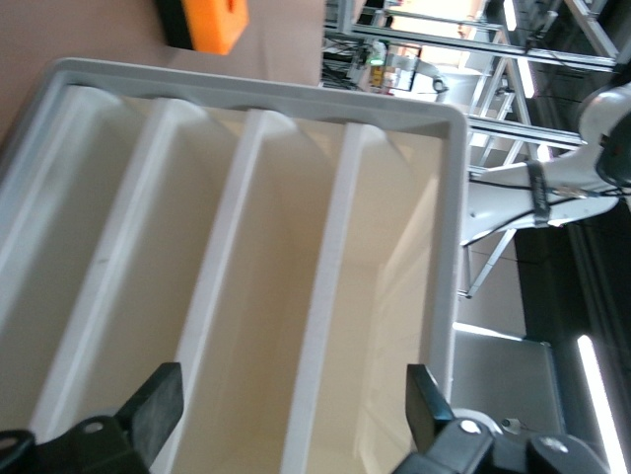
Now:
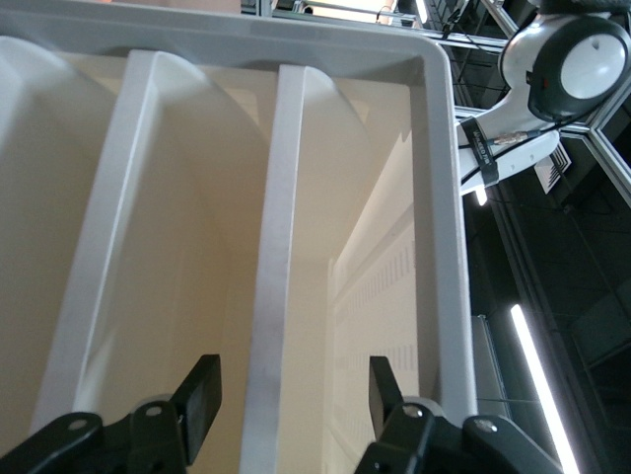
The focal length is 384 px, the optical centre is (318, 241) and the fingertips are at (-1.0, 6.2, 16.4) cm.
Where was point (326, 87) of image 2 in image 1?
[380, 137]
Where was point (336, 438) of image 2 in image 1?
[370, 416]
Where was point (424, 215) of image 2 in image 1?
[436, 244]
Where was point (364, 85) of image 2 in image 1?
[408, 136]
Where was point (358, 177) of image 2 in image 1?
[403, 199]
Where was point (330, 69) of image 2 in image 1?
[384, 125]
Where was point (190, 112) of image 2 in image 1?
[282, 146]
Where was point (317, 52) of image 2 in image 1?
[375, 115]
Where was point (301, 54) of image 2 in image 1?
[363, 116]
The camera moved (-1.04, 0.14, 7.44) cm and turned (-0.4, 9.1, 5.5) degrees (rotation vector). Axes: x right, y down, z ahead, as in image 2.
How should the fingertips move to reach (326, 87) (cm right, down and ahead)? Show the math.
In image 1: (380, 137)
Lens distortion: small
Without the rotation = (380, 137) rotated by (0.4, -9.1, -5.5) degrees = (308, 133)
Disparity in y = 133 - 87 = 46 px
Pixels from centre = 133 - 241 = -108 px
Depth = (focal length * move down - pixels from centre * move ahead) / disparity = (384 * 0.14 - (-108) * 7.44) / 46 = (53.76 - (-803.52)) / 46 = 857.28 / 46 = 18.6 cm
Right of the camera = (x - centre x) * depth / focal length = (326 - 318) * 18.6 / 384 = 0.4 cm
Down from the camera = (y - centre y) * depth / focal length = (87 - 241) * 18.6 / 384 = -7.5 cm
From the fingertips = (right, down, depth) - fingertips = (0.4, -7.5, 18.6) - (-1.0, 6.2, 16.4) = (1.4, -13.7, 2.2) cm
Between the fingers? no
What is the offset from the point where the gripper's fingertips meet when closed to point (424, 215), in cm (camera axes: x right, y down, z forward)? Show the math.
In image 1: (436, 244)
Lens distortion: small
Without the rotation = (436, 244) rotated by (0.4, -9.1, -5.5) degrees = (372, 233)
Disparity in x = 372 - 424 = -52 px
Pixels from centre = 372 - 318 = 54 px
Depth = (focal length * move right - pixels from centre * move ahead) / disparity = (384 * (-1.04) - 54 * 7.44) / (-52) = (-399.36 - 401.76) / (-52) = -801.12 / (-52) = 15.4 cm
Right of the camera = (x - centre x) * depth / focal length = (424 - 318) * 15.4 / 384 = 4.3 cm
Down from the camera = (y - centre y) * depth / focal length = (215 - 241) * 15.4 / 384 = -1.0 cm
From the fingertips = (right, down, depth) - fingertips = (4.3, -1.0, 15.4) - (-1.0, 6.2, 16.4) = (5.3, -7.2, -1.0) cm
Between the fingers? no
